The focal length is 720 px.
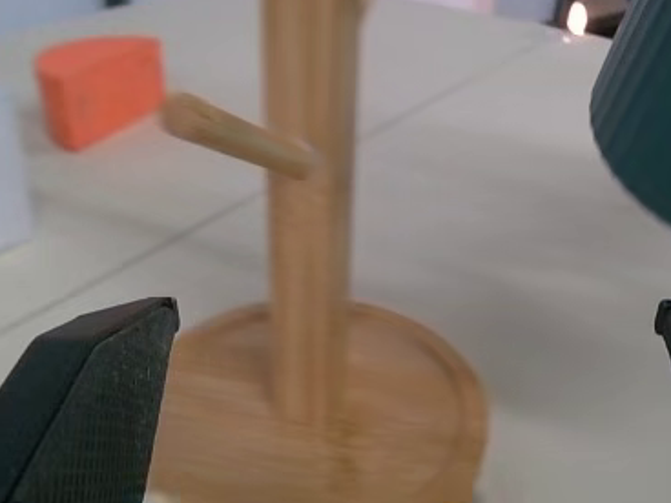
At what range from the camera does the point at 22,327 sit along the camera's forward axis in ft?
1.013

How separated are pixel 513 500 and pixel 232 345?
120 mm

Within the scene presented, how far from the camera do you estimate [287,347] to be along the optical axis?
239mm

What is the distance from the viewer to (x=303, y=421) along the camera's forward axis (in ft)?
0.826

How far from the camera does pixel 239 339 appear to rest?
0.287 meters

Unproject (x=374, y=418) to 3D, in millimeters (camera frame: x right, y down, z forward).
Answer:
(14, 60, 256)

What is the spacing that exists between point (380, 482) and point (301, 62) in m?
0.135

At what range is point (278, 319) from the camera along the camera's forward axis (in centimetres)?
23.5

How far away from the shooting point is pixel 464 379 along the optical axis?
0.893 feet

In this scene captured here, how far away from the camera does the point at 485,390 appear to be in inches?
11.13

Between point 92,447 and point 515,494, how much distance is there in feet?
0.654

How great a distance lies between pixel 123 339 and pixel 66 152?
409mm

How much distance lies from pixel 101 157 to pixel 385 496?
0.306 m

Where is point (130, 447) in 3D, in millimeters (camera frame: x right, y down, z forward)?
(-24, 23, 83)

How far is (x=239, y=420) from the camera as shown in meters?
0.253

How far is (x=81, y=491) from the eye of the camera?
0.069 m

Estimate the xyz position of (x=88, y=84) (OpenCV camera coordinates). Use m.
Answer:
(-0.153, -0.103, 0.452)
